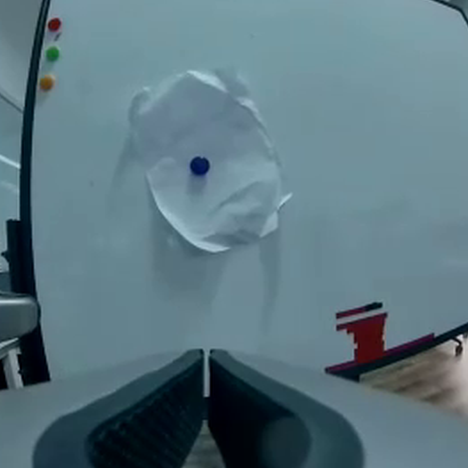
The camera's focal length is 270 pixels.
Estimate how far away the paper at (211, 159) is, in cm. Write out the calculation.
Actual span ≈ 21.0 cm
Opposite edges: (148, 183), (269, 138)
Apparent span = √((269 - 148)² + (183 - 138)²) = 129 px
Distance = focal length × actual span / apparent span = 270 × 21.0 / 129 = 44.0 cm
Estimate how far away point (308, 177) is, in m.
0.424
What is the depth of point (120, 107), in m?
0.420
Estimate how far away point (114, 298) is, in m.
0.389
